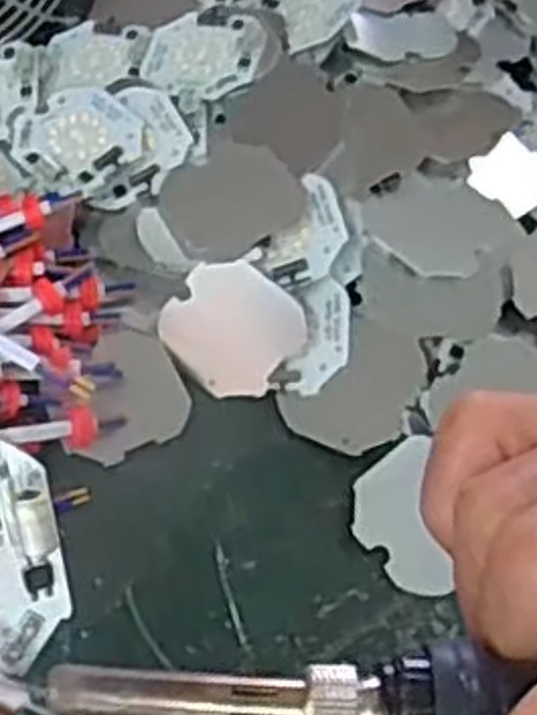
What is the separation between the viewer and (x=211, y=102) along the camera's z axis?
0.470 meters

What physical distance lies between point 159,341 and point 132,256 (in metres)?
0.033

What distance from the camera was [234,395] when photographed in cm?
43.9

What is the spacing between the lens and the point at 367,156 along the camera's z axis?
0.454m

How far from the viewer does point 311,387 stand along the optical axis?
437mm

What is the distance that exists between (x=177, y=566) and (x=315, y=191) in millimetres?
146

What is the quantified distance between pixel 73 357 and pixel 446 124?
17.4 cm

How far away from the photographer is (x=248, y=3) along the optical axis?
1.686 ft

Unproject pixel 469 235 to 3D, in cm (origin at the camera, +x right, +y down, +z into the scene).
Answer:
(7.4, -4.6, 45.4)

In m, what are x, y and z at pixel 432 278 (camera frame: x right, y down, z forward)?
(0.060, -0.029, 0.444)

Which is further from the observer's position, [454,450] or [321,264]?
[321,264]

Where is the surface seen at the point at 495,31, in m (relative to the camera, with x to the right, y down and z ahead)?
(0.093, -0.134, 0.495)

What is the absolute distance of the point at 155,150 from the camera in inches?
17.79

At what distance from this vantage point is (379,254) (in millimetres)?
449

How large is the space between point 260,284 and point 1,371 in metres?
0.097

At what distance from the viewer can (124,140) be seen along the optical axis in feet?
1.470

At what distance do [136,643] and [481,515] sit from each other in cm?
20.7

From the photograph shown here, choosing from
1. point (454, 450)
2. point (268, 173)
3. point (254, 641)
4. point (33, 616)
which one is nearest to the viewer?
point (33, 616)

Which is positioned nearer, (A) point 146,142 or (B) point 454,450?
(B) point 454,450

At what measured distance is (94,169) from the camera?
0.439 m

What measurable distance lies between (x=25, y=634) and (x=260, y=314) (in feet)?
0.781

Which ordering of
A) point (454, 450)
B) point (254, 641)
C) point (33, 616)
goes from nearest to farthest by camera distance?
point (33, 616), point (454, 450), point (254, 641)
